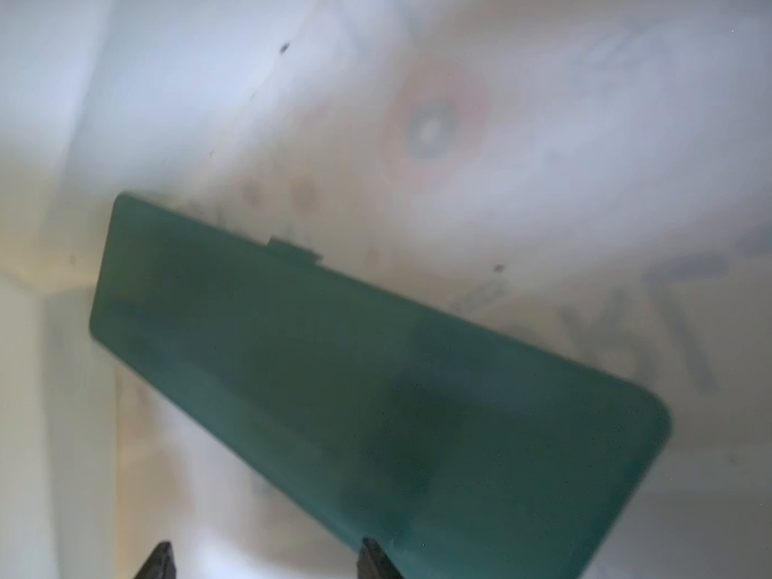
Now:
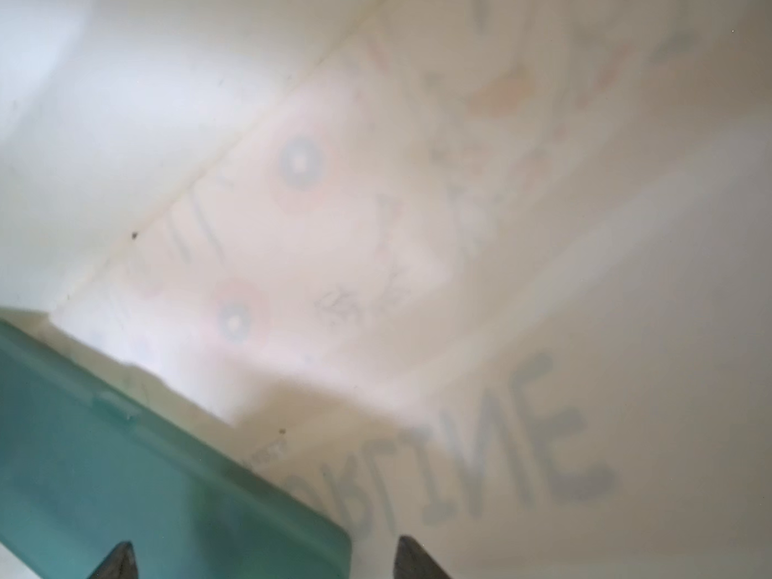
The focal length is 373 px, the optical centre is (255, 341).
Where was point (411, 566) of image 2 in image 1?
on the gripper
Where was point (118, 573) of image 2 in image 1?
on the gripper
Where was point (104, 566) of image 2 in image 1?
on the gripper
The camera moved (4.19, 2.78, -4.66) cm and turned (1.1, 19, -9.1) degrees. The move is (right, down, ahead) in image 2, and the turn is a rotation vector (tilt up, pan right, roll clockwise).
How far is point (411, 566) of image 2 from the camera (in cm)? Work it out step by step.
Same point in image 1: it moves with the camera, so can't triangulate
Depth ≈ 8.4 cm
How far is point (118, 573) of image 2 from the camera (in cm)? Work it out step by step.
Same point in image 1: it moves with the camera, so can't triangulate
Depth ≈ 8.2 cm
